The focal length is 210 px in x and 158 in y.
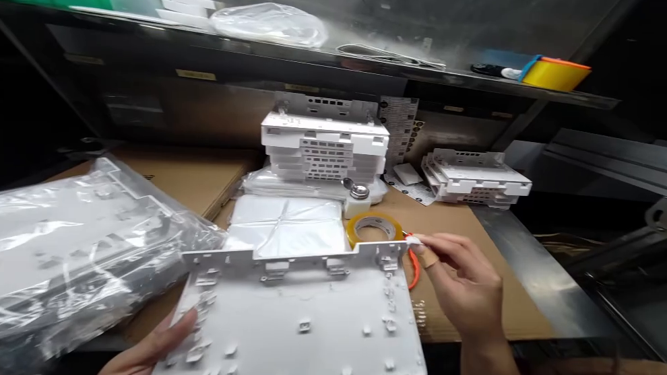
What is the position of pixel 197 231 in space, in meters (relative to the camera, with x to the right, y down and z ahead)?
(-0.171, 0.072, 0.312)

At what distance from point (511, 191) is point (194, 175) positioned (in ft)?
2.630

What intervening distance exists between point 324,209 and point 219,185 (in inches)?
9.87

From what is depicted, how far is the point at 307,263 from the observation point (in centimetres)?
26.4

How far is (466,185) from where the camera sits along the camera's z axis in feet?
1.622

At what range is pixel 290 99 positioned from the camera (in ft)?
1.474

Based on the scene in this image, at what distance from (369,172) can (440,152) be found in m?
0.269

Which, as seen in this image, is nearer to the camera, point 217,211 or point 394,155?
point 217,211

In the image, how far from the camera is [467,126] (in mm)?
540

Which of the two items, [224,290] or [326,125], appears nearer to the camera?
[224,290]

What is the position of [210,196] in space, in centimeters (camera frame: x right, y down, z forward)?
(-25.9, 2.3, 50.6)

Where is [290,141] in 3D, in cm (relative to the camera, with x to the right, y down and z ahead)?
(-7.6, -11.3, 39.2)

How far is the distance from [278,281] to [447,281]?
0.178 m

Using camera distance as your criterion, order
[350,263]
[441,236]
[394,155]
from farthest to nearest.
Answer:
[394,155] → [350,263] → [441,236]

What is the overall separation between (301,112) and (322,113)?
4.3cm

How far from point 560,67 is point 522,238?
0.497 metres

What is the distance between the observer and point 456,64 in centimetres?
39.5

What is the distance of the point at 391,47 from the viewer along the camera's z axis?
1.260ft

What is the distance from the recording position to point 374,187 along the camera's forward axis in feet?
1.740

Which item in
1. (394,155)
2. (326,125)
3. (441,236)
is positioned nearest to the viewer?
(441,236)

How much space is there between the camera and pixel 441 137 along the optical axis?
58.0 cm

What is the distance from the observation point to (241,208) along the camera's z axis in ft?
1.663

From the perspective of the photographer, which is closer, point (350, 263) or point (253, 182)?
point (350, 263)
